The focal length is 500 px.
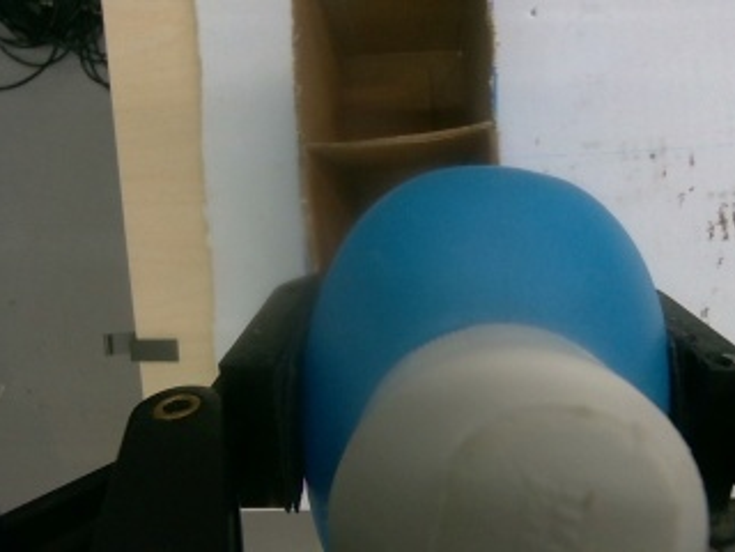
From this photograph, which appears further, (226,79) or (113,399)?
(113,399)

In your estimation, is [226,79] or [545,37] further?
[226,79]

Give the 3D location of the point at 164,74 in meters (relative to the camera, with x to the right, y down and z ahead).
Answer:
(-0.173, -0.173, 0.444)

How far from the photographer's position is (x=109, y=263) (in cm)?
118.5

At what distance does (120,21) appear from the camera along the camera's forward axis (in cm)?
44.5

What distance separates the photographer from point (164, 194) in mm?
456

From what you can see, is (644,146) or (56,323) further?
(56,323)

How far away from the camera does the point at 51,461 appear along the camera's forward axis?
1257 millimetres

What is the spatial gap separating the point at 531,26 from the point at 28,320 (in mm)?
1276

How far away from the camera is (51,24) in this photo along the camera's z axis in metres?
1.153

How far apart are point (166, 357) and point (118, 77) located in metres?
0.251

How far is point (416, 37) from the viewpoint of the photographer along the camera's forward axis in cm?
37.6

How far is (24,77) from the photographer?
1.176 meters

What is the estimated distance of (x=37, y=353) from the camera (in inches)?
48.41

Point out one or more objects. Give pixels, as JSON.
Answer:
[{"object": "white cap", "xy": [515, 454]}, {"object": "bottle", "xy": [488, 265]}]

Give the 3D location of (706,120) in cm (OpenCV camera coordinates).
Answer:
(27.3, -12.5, 37.6)

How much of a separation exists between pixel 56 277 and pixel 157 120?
933 mm

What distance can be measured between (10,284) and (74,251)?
17.6cm
